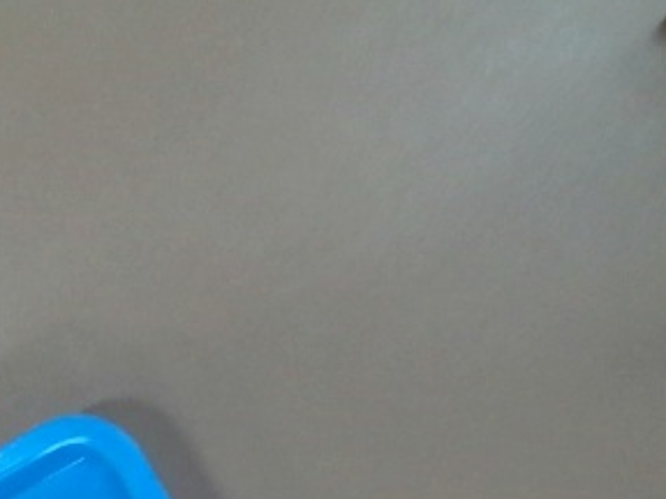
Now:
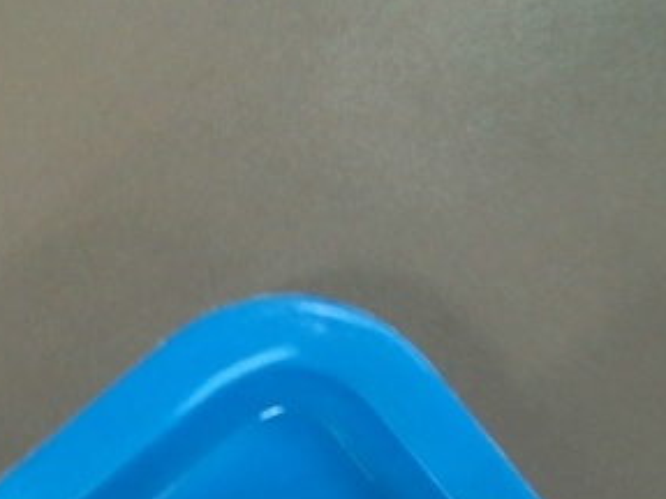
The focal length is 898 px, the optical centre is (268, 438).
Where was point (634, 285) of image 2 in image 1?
[256, 427]
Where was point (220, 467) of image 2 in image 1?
[61, 478]
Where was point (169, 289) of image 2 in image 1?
[51, 394]
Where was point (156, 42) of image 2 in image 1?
[60, 284]
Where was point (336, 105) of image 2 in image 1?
[135, 325]
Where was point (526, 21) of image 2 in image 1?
[224, 303]
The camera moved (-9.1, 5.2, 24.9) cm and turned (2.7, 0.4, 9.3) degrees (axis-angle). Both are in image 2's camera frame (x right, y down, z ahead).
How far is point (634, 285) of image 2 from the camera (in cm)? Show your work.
In image 1: (256, 427)
Lens distortion: small
With the camera's turn undone = (256, 427) rotated by (-2.7, -0.4, -9.3) degrees = (252, 472)
Parallax in x = 252 − 634 = -382 px
Pixels from centre = 252 − 268 = -16 px
Depth = (focal length × move right − pixels from centre × move ahead) / parallax = (898 × (-9.1) − (-16) × 24.9) / (-382) = (-8171.8 − (-398.4)) / (-382) = -7773.4 / (-382) = 20.3 cm
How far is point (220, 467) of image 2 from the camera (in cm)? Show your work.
In image 1: (61, 478)
Lens distortion: small
With the camera's turn undone = (61, 478) rotated by (-2.7, -0.4, -9.3) degrees = (66, 554)
Parallax in x = 66 − 220 = -154 px
Pixels from centre = 66 − 268 = -202 px
Depth = (focal length × move right − pixels from centre × move ahead) / parallax = (898 × (-9.1) − (-202) × 24.9) / (-154) = (-8171.8 − (-5029.8)) / (-154) = -3142 / (-154) = 20.4 cm
